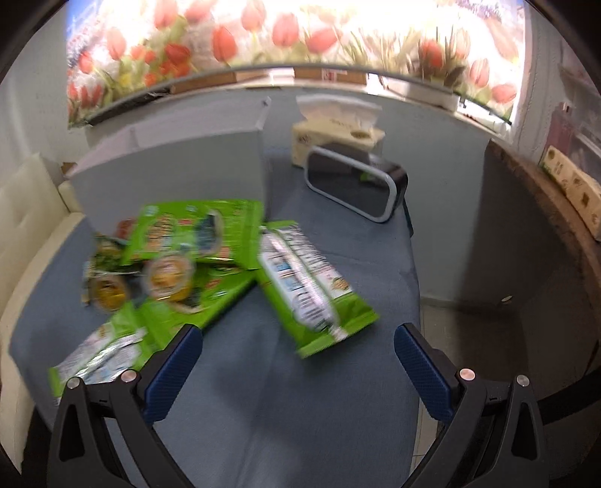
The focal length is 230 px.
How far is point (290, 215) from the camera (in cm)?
28.9
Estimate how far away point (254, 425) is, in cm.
13.7
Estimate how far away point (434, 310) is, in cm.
84.7
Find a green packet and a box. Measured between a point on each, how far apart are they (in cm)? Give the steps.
Green packet: at (318, 307), depth ≈ 17.6 cm
Box: at (316, 131), depth ≈ 31.1 cm
Offset in the image plane ≈ 23.1 cm
Depth offset = 31.1 - 17.6 = 13.5 cm
Straight-line distance = √(offset in the image plane² + depth offset²) = √(23.1² + 13.5²) = 26.8 cm
